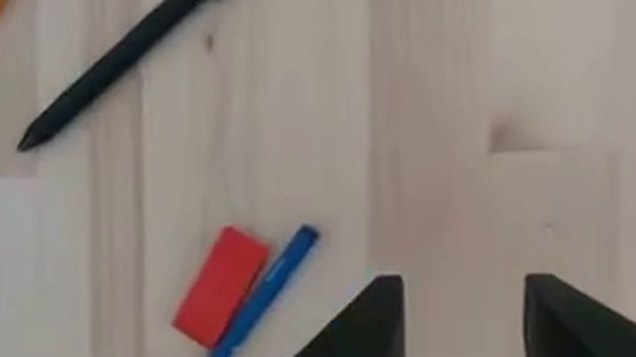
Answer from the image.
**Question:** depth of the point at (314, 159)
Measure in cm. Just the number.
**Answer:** 28.0

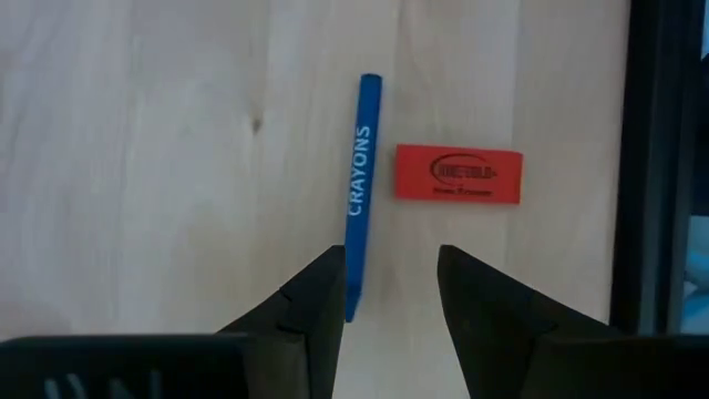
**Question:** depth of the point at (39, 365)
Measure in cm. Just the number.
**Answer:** 3.5

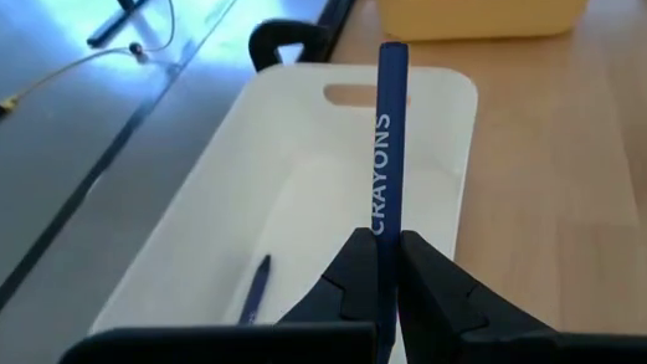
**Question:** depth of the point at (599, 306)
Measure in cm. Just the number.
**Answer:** 20.3

